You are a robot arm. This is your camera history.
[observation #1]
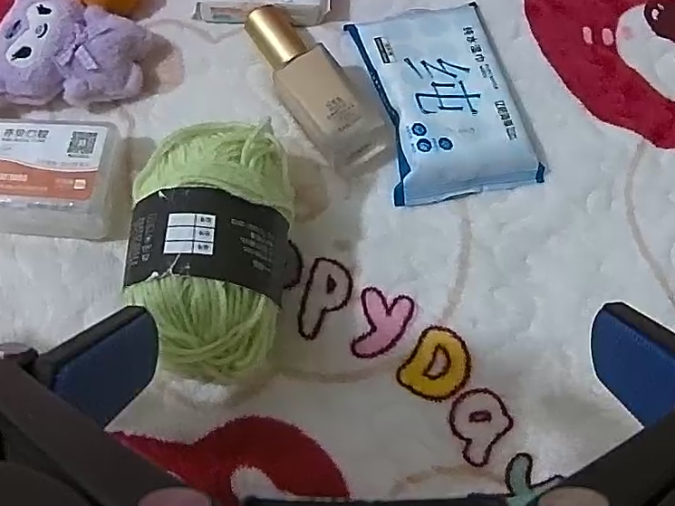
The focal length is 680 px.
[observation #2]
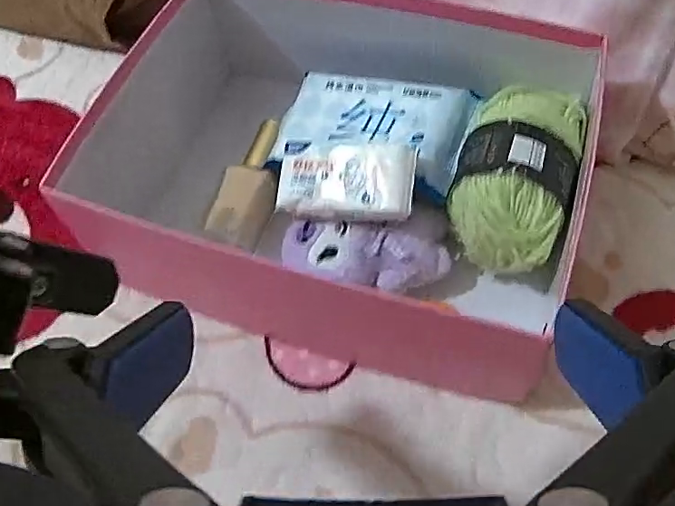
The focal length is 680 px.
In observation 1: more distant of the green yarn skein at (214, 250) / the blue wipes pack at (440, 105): the blue wipes pack
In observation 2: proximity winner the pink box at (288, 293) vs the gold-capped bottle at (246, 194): the pink box
